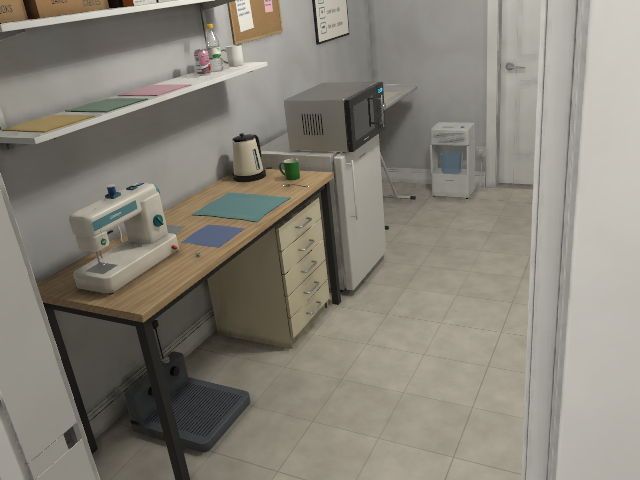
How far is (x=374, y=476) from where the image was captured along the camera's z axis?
2289 mm

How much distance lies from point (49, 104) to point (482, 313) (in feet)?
7.542

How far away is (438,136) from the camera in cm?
469.3

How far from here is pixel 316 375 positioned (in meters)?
2.899

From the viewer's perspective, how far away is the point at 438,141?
4.710 metres

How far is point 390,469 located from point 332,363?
0.743 metres

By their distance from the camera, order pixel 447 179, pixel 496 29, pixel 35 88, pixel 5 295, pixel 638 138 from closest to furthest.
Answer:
pixel 638 138, pixel 5 295, pixel 35 88, pixel 496 29, pixel 447 179

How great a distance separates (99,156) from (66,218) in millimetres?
301

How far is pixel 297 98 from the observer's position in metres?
3.266

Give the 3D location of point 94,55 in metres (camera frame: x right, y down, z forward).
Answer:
(-0.909, -0.743, 2.456)

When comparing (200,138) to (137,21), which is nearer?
(137,21)

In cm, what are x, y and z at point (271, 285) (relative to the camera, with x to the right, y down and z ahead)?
(-23.9, 22.5, 300.9)

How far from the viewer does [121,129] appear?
2.623 metres

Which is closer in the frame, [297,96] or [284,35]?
[297,96]

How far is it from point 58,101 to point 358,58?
9.553ft

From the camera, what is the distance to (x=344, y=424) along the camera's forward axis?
8.423ft

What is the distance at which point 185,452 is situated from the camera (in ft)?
8.234

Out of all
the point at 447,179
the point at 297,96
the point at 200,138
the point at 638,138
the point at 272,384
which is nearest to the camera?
the point at 638,138

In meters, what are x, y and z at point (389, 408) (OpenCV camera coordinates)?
(0.300, 0.727, 2.631)

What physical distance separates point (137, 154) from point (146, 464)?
1.321 m

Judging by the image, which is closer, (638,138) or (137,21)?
(638,138)

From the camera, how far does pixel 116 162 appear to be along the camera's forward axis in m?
2.616

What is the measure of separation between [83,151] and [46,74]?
1.070ft
